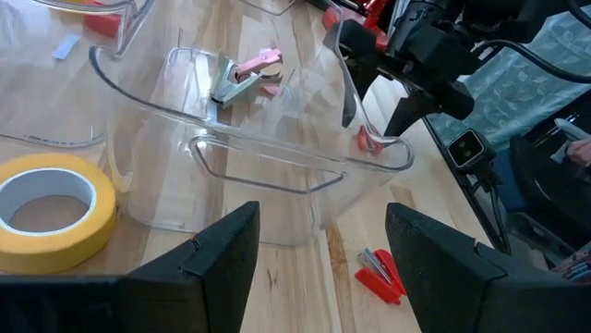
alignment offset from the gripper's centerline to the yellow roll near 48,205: 161 millimetres left; 26 millimetres down
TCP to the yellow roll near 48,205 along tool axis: 63 millimetres
